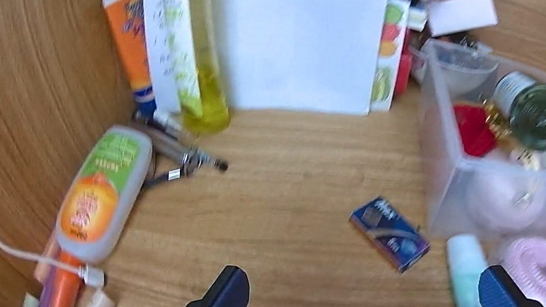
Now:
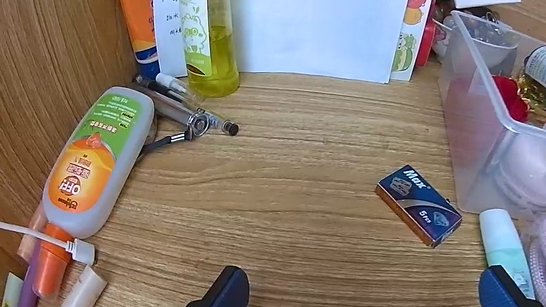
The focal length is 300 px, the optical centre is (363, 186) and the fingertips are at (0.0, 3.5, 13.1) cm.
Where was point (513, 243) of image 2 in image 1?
[478, 267]
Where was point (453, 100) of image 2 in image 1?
[427, 129]
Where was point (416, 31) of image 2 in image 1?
[391, 63]
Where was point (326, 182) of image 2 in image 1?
[306, 214]
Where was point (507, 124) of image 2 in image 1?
[459, 161]
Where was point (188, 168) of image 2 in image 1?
[184, 202]
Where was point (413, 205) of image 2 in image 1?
[382, 235]
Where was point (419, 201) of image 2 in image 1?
[388, 231]
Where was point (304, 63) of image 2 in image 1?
[289, 98]
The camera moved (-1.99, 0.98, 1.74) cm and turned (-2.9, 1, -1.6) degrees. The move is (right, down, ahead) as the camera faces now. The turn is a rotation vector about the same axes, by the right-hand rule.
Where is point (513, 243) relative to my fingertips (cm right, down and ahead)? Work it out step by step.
In image 1: (478, 267)
Lens distortion: too large to triangulate
Estimated depth ≈ 15.1 cm
Right of the camera ≈ 8.3 cm
Down from the camera ≈ 3.2 cm
From the fingertips = (right, down, depth) − fingertips = (8.3, 3.2, 15.1) − (0.0, 3.5, 13.1) = (8.3, -0.3, 2.0) cm
Between the fingers? no
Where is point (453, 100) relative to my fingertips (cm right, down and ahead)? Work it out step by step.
In image 1: (427, 129)
Lens distortion: too large to triangulate
Estimated depth ≈ 21.3 cm
Right of the camera ≈ 6.7 cm
Down from the camera ≈ -6.5 cm
From the fingertips = (right, down, depth) − fingertips = (6.7, -6.5, 21.3) − (0.0, 3.5, 13.1) = (6.7, -10.0, 8.2) cm
Between the fingers? no
